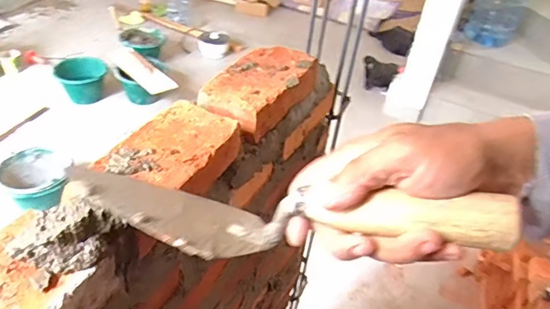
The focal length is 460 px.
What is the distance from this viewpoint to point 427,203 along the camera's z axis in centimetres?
26.6

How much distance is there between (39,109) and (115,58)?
17.15 inches

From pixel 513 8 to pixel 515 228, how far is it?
2688 millimetres

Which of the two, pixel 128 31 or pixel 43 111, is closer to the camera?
pixel 43 111

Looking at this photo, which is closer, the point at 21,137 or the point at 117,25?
the point at 21,137

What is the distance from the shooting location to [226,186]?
453mm

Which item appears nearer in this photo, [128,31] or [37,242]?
[37,242]

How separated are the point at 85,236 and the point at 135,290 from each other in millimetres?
84

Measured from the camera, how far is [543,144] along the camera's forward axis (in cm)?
27.2

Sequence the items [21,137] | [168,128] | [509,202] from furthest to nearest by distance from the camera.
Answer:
[21,137]
[168,128]
[509,202]

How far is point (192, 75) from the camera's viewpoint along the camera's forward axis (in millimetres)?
2719

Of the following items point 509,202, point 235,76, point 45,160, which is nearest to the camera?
point 509,202

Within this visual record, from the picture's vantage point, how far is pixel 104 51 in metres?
2.413

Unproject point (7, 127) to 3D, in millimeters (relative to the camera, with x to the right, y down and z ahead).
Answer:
(-1235, -123, 2107)

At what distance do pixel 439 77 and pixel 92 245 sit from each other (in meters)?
2.490

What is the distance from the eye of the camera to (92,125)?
2.244m

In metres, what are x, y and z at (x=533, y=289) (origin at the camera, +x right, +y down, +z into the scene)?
(0.831, 0.436, 1.472)

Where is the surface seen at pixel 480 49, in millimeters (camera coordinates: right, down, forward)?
(1136, -581, 2528)

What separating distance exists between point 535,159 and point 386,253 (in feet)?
0.346

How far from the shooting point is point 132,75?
7.321ft

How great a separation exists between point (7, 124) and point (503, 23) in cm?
260.5

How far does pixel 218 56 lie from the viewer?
275.2 cm

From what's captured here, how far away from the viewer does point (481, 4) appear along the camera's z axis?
97.89 inches
